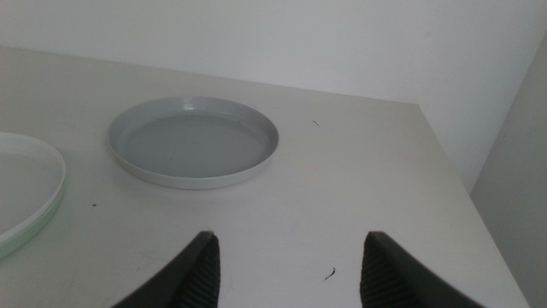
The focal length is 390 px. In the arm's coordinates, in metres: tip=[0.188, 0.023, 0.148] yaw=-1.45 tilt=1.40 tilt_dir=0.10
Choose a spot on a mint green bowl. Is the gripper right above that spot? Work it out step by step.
Mint green bowl: pixel (38, 224)
Going straight down, the gripper lands: below the picture
Error right in the picture ~ -0.180 m
Error up in the picture ~ 0.150 m
Picture right, in the arm's axes = (cos(yaw), sin(yaw)) = (cos(-1.45), sin(-1.45)) = (0.121, -0.993)
Picture up, in the arm's axes = (-sin(yaw), cos(yaw)) = (0.993, 0.121)
Move = error right * picture right + error up * picture up = -0.180 * (0.121, -0.993) + 0.150 * (0.993, 0.121) = (0.127, 0.197) m
Goal = tip + move = (0.188, 0.023) + (0.127, 0.197) = (0.315, 0.220) m
Length of the move = sqrt(0.127**2 + 0.197**2) = 0.234 m
Lined up (within 0.02 m)? 0.234 >= 0.02, so no
